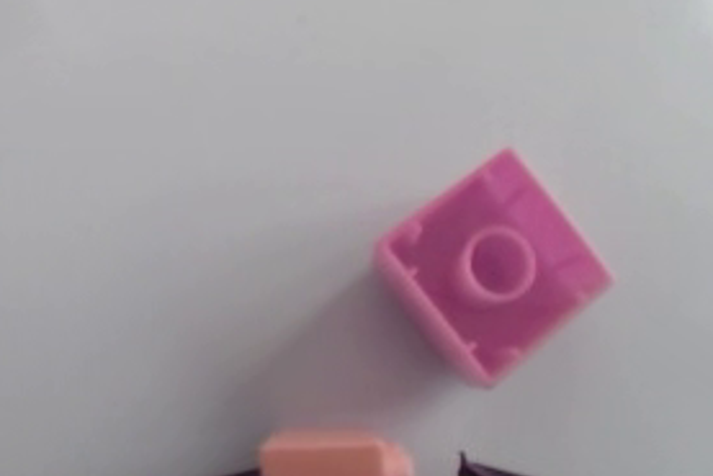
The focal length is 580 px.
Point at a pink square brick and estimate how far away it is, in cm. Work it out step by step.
Pixel: (492, 271)
Opposite edges: (435, 198), (544, 335)
Size in pixels = √((544 − 435)² + (335 − 198)²) = 175 px
Actual size ≈ 3.1 cm
Distance = focal length × actual size / size in pixels = 580 × 3.1 / 175 = 10.3 cm
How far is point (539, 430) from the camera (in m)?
0.119
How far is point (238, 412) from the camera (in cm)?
11.6
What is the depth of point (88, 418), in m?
0.115
